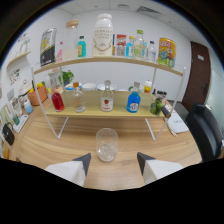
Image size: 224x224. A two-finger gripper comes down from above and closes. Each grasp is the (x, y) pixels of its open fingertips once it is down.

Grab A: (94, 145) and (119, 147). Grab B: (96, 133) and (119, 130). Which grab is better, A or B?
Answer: A

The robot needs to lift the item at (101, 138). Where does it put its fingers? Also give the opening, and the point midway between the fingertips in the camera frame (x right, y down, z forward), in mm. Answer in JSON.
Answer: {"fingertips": [[93, 141], [120, 140]], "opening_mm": 81, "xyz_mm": [-16, 87, 254]}

